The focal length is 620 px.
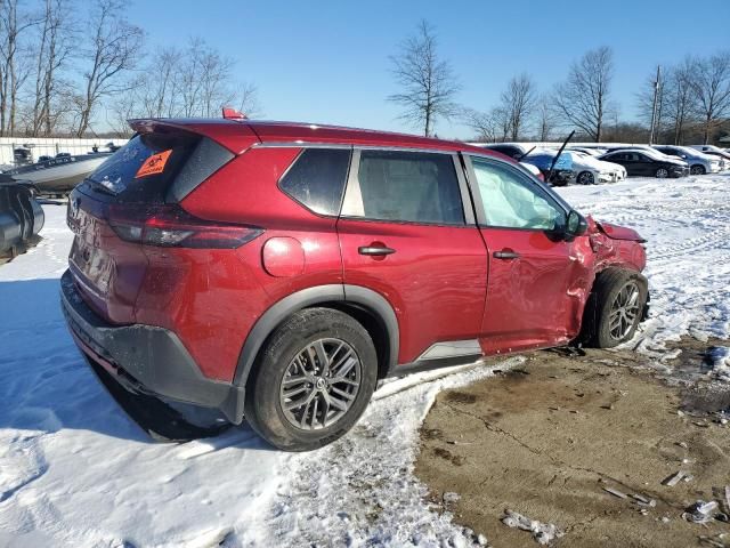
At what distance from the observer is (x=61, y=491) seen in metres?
2.93

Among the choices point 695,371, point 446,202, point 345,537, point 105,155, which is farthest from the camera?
point 105,155

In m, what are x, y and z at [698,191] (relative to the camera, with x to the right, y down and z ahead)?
(11.06, -2.74, 20.50)

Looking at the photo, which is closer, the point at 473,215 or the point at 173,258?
the point at 173,258

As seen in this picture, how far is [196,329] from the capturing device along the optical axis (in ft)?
9.64

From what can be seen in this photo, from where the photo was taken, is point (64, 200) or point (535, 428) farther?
point (64, 200)

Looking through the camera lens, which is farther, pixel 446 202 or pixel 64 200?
pixel 64 200

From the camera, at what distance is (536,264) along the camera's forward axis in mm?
4117

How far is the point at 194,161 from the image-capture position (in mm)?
3059

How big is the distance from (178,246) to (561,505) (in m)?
2.18

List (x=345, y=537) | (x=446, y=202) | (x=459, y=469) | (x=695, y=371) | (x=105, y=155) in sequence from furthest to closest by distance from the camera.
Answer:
1. (x=105, y=155)
2. (x=695, y=371)
3. (x=446, y=202)
4. (x=459, y=469)
5. (x=345, y=537)

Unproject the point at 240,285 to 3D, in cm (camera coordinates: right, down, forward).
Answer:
(-60, 6, 295)

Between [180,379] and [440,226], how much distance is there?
1.72 m

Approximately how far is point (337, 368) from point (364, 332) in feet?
0.80

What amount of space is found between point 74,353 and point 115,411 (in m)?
1.13

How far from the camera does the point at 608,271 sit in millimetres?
4891

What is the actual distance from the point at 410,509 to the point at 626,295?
306 cm

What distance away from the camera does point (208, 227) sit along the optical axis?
291 cm

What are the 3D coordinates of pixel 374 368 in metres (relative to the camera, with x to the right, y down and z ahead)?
(0.05, 0.53, 3.48)

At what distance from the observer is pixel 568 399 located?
4160mm

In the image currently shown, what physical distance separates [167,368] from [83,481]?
71 centimetres

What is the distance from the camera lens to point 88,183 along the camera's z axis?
362 centimetres

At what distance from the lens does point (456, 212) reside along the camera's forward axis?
12.6ft
